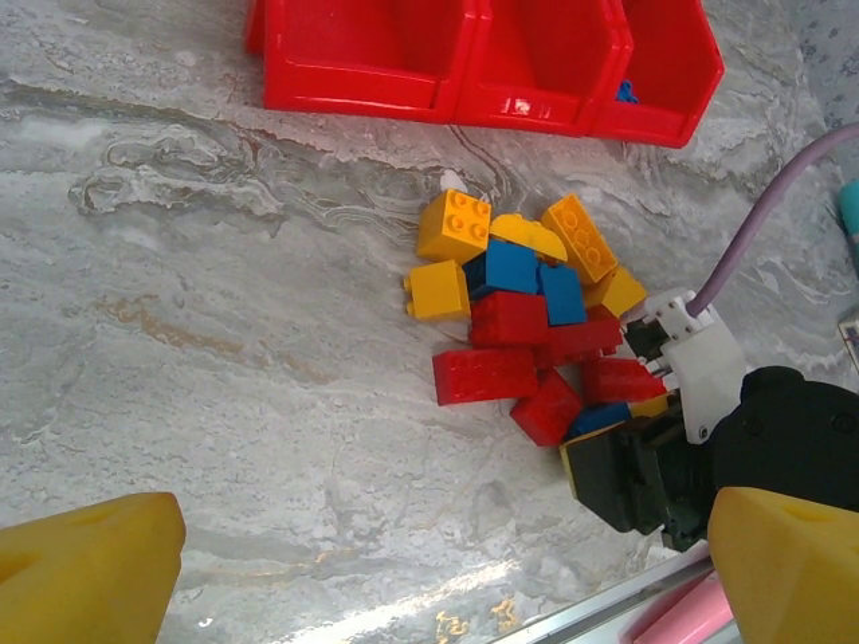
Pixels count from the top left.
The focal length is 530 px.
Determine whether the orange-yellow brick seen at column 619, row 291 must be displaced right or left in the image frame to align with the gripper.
left

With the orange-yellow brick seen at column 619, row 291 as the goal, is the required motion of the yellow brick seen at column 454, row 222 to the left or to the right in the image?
right

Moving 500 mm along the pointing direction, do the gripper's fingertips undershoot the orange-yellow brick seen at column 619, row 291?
no

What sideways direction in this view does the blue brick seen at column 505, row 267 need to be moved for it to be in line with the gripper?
left

